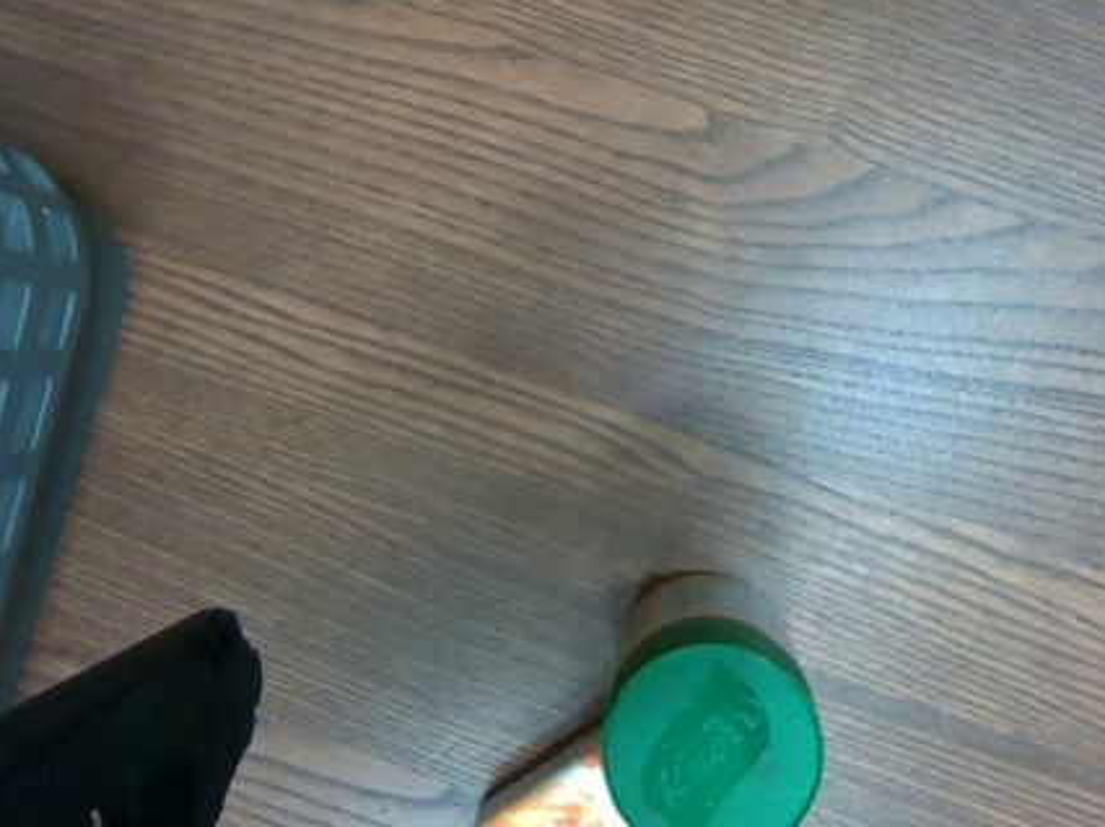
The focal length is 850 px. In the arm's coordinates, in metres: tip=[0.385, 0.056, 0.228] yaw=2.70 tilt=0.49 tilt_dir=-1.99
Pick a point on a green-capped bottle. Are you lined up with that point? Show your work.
Green-capped bottle: at (714, 737)
Going straight down, the gripper lands at: (666, 467)
Error right in the image ≈ 0.015 m
Error up in the image ≈ -0.070 m
Image right, in the arm's axes = (cos(yaw), sin(yaw)) = (cos(2.70), sin(2.70)) = (-0.904, 0.427)
Image up, in the arm's axes = (-sin(yaw), cos(yaw)) = (-0.427, -0.904)
Move = error right × image right + error up × image up = 0.015 × (-0.904, 0.427) + (-0.070) × (-0.427, -0.904) = (0.016, 0.070) m
Goal = tip + move = (0.385, 0.056) + (0.016, 0.070) = (0.401, 0.126) m
Distance to move = √(0.016² + 0.070²) = 0.072 m
Lined up (within 0.02 m)? 0.072 ≥ 0.02, so no
